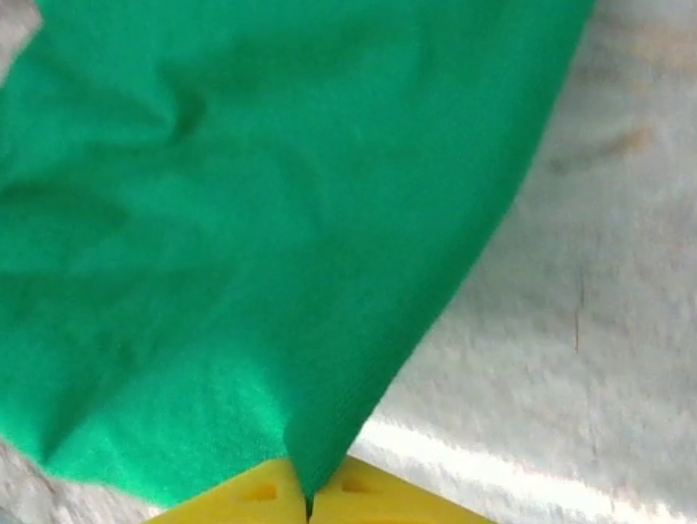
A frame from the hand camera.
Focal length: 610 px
**Question:** How far into the scene is the spot at pixel (275, 206), counting from the camera?
A. 7 inches B. 28 inches C. 14 inches
**Answer:** A

**Question:** Guess how far the spot at pixel (110, 116) is from the lens.
A. 24 inches B. 40 inches C. 14 inches D. 9 inches
**Answer:** D

**Question:** What's the length of the vector from the spot at pixel (584, 116) to the spot at pixel (110, 116)?
A. 6 inches B. 14 inches
**Answer:** A

**Question:** Which would the camera see as farther away: the spot at pixel (178, 82) or the spot at pixel (584, 116)?
A. the spot at pixel (178, 82) B. the spot at pixel (584, 116)
**Answer:** A

**Question:** Could you tell me how far apart the spot at pixel (275, 206) and the spot at pixel (472, 91) really are?
A. 4 inches B. 12 inches C. 7 inches D. 3 inches
**Answer:** D

**Question:** i need the depth for the spot at pixel (450, 282)
A. 6 inches B. 4 inches C. 15 inches D. 10 inches
**Answer:** A

